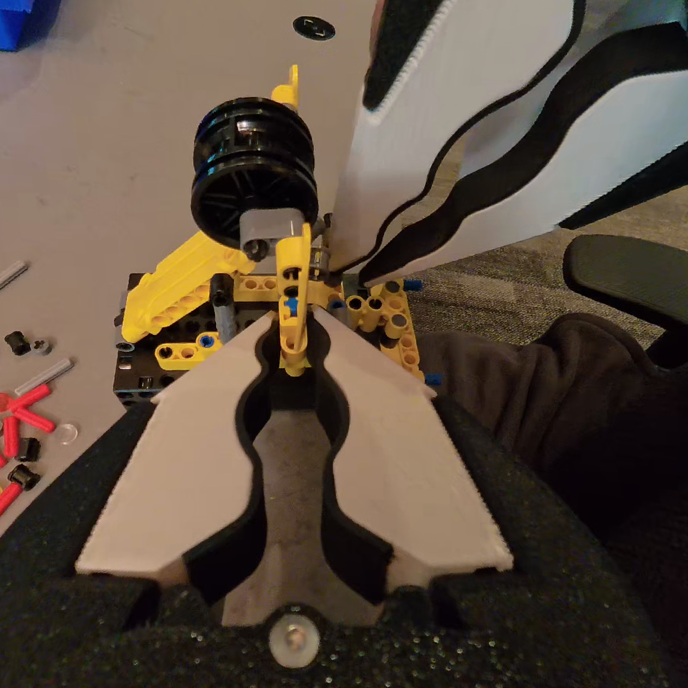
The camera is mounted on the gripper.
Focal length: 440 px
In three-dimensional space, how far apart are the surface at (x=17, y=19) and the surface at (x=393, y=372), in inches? Roughly 14 in.
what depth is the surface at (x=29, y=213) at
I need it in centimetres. 21 cm, roughly.
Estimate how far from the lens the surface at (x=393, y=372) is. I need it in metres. I'd say 0.11 m.
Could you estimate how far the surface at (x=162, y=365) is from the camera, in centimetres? Somewhere near 15 cm.
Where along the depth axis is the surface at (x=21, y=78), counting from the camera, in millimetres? Maybe 259 mm.
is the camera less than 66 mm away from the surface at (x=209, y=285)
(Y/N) N
